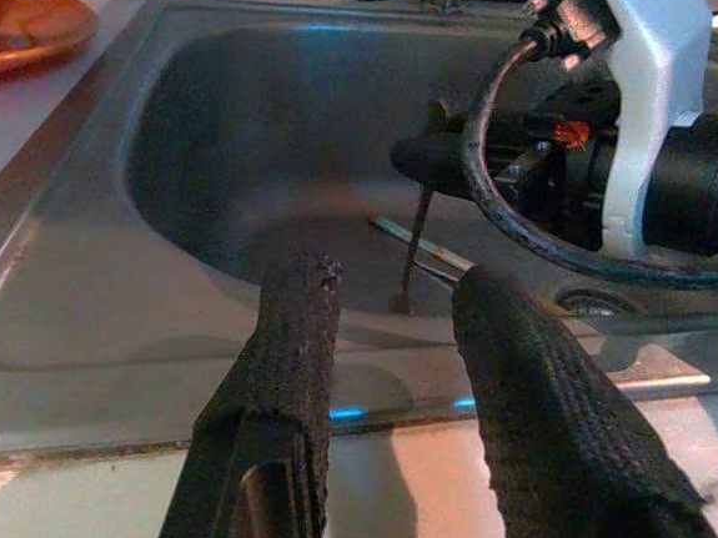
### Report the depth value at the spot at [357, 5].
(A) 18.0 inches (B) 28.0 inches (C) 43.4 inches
A

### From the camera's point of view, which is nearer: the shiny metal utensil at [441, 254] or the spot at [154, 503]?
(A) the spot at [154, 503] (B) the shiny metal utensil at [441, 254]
A

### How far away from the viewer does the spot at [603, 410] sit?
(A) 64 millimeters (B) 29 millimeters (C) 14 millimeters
A

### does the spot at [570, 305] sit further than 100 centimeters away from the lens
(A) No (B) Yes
A

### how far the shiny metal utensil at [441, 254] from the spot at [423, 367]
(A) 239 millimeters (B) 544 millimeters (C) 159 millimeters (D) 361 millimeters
D

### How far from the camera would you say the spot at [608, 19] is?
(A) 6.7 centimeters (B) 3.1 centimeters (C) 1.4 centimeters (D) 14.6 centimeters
D

